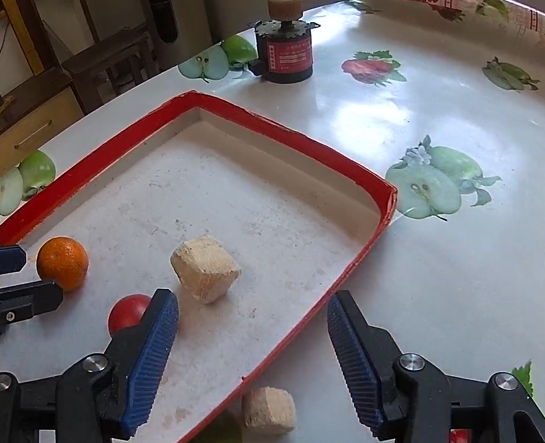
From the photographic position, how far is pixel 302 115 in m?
0.293

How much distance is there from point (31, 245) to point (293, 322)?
210 mm

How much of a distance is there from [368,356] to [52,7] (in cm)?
206.6

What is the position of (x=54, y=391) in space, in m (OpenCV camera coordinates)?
(-0.055, 0.044, 0.066)

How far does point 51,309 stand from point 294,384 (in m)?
0.136

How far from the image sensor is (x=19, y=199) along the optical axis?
25.0 centimetres

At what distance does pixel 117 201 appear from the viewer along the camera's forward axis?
0.243 meters

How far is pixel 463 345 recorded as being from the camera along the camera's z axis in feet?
0.525

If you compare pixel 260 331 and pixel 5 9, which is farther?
pixel 5 9

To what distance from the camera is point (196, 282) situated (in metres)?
0.173

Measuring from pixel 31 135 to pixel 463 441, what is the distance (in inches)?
72.43

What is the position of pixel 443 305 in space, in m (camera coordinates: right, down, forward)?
(0.100, 0.049, 0.176)

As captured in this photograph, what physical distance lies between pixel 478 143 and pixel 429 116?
0.053 metres

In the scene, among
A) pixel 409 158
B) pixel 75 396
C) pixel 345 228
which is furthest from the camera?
pixel 409 158

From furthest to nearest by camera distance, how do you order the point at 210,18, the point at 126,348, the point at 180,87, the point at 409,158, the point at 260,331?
the point at 210,18 → the point at 180,87 → the point at 409,158 → the point at 260,331 → the point at 126,348

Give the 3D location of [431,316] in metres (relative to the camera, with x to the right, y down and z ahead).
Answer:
(0.090, 0.054, 0.173)

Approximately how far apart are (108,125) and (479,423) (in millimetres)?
339

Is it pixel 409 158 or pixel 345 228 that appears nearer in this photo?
pixel 345 228

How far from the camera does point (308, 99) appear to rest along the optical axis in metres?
0.310

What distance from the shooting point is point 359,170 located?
0.205 meters

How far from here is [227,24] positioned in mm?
1834

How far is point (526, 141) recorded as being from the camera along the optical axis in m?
0.253

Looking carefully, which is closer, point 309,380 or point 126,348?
point 126,348
